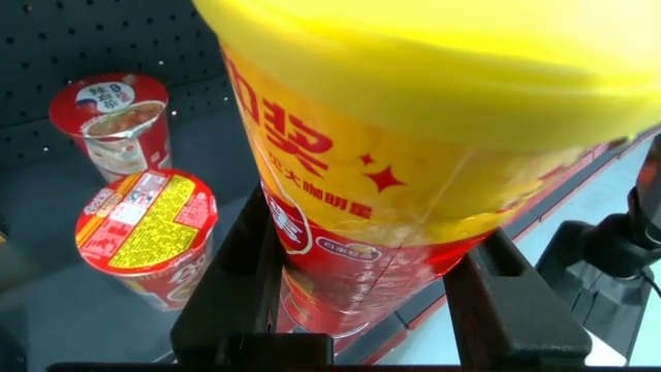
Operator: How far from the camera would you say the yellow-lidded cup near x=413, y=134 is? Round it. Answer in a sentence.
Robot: The distance between the lens and the yellow-lidded cup near x=413, y=134 is 0.04 meters.
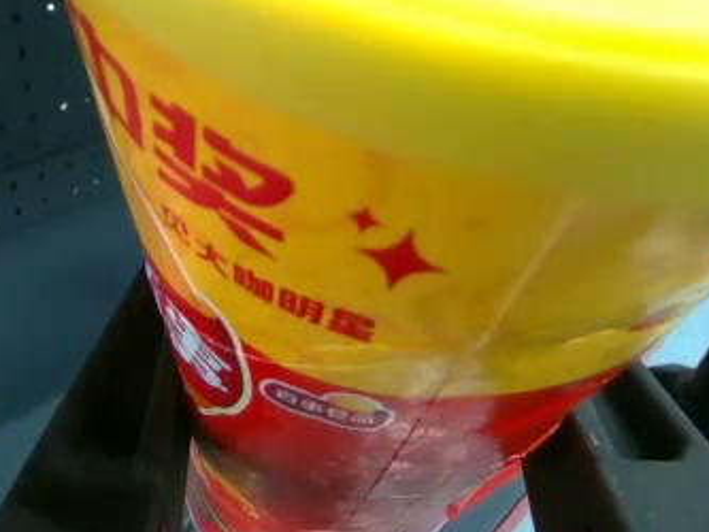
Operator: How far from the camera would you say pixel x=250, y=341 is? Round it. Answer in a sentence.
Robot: The distance between the lens and pixel x=250, y=341 is 0.06 meters.
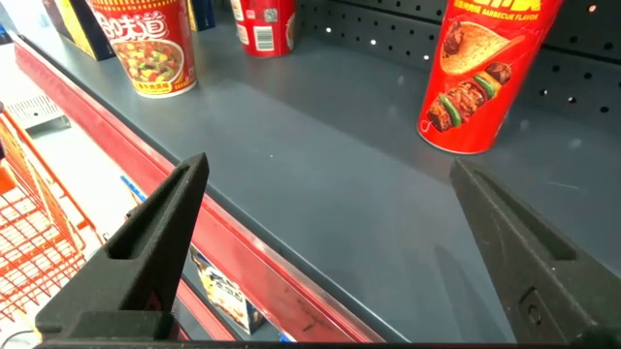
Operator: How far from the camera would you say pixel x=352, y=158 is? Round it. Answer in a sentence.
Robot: The distance between the lens and pixel x=352, y=158 is 0.24 meters.
